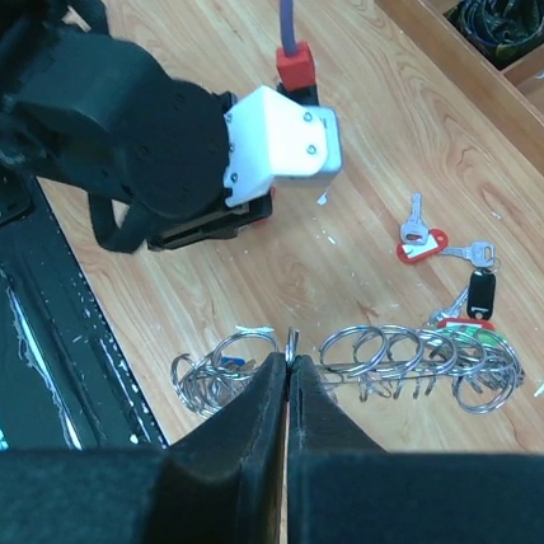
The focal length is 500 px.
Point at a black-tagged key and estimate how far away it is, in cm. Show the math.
Pixel: (483, 280)
Edges: (478, 319), (484, 269)
Size in the image = sqrt((484 - 478)^2 + (319 - 269)^2) = 50 px
Physical size: about 4.5 cm
Depth = focal length * physical size / size in the image = 500 * 4.5 / 50 = 45.0 cm
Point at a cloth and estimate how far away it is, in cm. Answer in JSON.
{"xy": [506, 28], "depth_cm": 43.4}
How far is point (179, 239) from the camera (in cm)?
34.8
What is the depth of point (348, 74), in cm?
50.0
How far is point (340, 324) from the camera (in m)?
0.432
